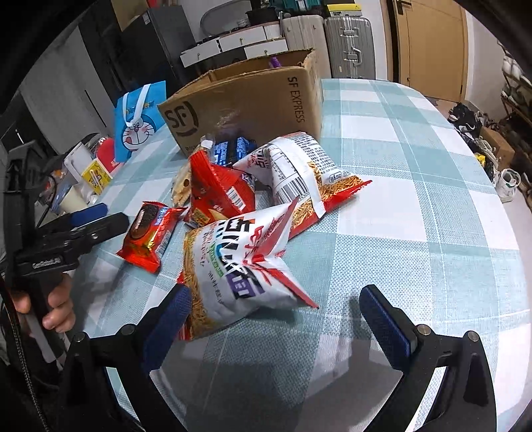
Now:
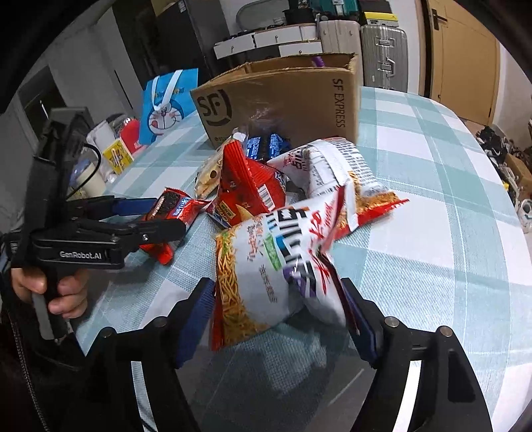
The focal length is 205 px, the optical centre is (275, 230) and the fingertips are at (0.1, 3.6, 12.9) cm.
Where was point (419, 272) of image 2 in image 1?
[390, 249]
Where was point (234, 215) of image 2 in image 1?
[209, 219]
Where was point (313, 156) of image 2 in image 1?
[273, 154]
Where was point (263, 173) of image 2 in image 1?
[230, 177]
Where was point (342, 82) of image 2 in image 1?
[297, 79]
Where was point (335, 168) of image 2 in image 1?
[295, 162]
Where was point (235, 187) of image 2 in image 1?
[205, 193]
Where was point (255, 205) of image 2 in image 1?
[226, 207]
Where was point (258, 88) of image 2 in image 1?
[220, 95]
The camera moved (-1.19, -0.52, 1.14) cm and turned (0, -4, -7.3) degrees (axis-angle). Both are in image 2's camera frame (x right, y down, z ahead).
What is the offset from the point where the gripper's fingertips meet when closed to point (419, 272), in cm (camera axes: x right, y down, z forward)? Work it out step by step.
Match in image 1: (390, 249)
Lens distortion: too large to triangulate
Estimated depth ~ 13.1 cm
Right of the camera ~ 11.4 cm
Down from the camera ~ 3.4 cm
From the fingertips = (right, down, depth) - fingertips = (11.4, 3.4, 13.1) - (0.1, 3.6, 12.9) = (11.3, -0.2, 0.2) cm
Between the fingers? no
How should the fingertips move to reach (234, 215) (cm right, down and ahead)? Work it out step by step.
Match in image 1: (209, 219)
Lens distortion: small
Without the rotation = (209, 219) rotated by (0, 4, 7.3) degrees = (226, 212)
Parallax in x = 226 - 234 = -8 px, too small to triangulate
Estimated depth ~ 15.2 cm
Right of the camera = (x - centre x) * depth / focal length = (234 - 275) * 15.2 / 205 = -3.0 cm
Down from the camera = (y - centre y) * depth / focal length = (215 - 230) * 15.2 / 205 = -1.1 cm
From the fingertips = (right, down, depth) - fingertips = (-3.0, -1.1, 15.2) - (0.1, 3.6, 12.9) = (-3.1, -4.7, 2.3) cm
Between the fingers? no
